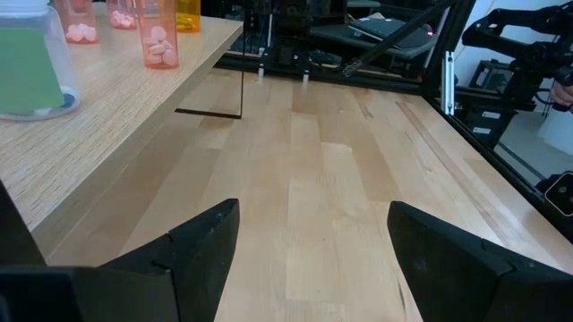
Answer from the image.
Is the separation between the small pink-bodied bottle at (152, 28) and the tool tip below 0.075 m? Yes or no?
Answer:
no
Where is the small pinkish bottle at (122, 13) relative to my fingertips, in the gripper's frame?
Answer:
0.173 m left, 0.098 m up, 0.214 m forward
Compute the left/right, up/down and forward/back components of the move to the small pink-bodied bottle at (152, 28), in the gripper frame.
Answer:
0.099 m left, 0.075 m up, 0.108 m forward
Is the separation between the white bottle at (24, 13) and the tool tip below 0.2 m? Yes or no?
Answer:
yes
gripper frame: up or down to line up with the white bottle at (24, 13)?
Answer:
up
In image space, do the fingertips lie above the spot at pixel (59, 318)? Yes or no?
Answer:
yes
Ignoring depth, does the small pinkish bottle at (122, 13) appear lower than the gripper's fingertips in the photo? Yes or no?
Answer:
no
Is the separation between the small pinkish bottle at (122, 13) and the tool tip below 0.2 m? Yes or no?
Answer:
no
